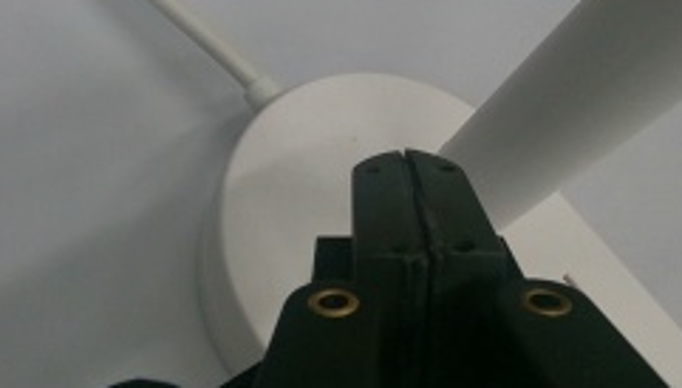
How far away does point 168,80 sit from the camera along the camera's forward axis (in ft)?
0.61

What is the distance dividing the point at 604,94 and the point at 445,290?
0.04m

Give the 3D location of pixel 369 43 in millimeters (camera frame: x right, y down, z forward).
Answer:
(10, -55, 224)

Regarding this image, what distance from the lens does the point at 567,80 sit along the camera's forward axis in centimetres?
9.6

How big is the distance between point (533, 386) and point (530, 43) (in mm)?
222

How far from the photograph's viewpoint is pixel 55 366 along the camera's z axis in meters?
0.14

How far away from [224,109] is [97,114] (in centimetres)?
3.7

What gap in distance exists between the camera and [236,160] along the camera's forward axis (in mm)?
146

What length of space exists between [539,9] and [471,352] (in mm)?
232

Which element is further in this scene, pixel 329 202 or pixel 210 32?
pixel 210 32

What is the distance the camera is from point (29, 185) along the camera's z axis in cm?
15.6

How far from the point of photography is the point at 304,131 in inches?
6.13

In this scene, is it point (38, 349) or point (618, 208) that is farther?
point (618, 208)

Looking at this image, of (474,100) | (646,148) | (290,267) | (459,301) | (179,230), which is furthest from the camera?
(646,148)

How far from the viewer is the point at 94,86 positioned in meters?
0.18

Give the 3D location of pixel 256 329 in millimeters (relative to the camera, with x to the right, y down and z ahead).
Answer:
(-18, 28, 130)

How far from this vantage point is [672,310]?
0.715 ft

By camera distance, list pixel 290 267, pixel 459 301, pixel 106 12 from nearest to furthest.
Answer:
1. pixel 459 301
2. pixel 290 267
3. pixel 106 12

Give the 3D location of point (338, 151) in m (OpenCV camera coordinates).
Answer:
(-0.001, -0.011, 0.157)

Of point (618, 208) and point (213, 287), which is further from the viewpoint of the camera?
point (618, 208)

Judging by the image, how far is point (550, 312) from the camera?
7.1cm

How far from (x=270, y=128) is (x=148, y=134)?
0.04 meters
